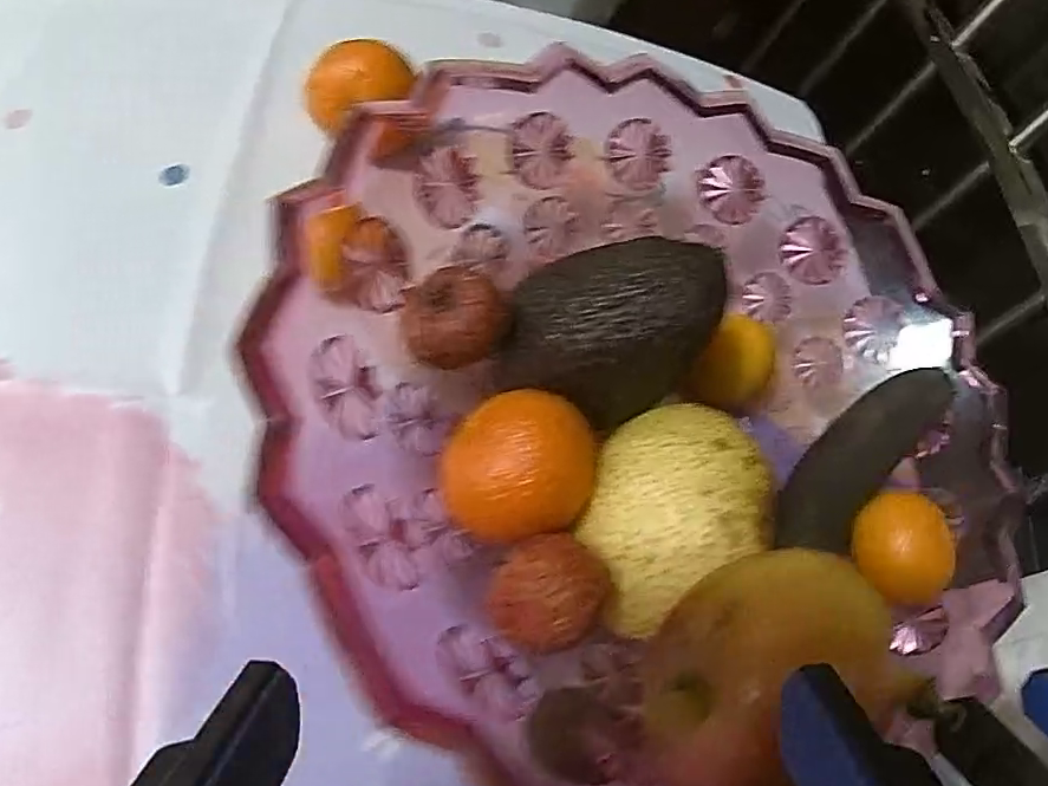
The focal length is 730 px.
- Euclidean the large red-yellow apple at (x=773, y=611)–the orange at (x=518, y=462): 3.1 in
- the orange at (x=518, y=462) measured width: 1.7 in
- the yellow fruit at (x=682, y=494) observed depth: 7.6 in
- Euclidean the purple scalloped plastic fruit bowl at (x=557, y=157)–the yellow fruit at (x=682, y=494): 5.5 in
